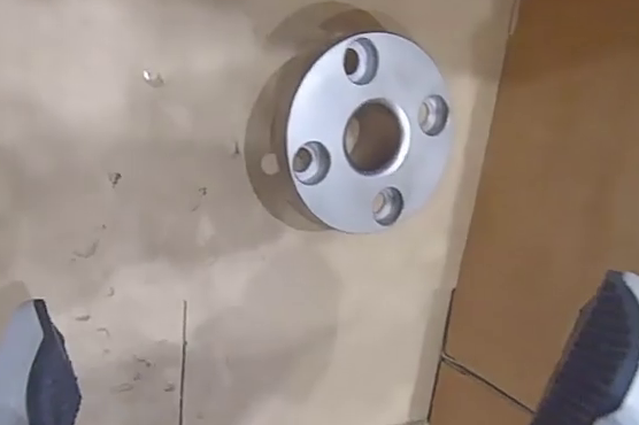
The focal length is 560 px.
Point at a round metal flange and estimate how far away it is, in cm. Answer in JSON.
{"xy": [369, 121], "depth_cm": 16.8}
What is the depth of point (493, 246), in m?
0.209
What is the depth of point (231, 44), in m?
0.158
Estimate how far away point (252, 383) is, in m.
0.198
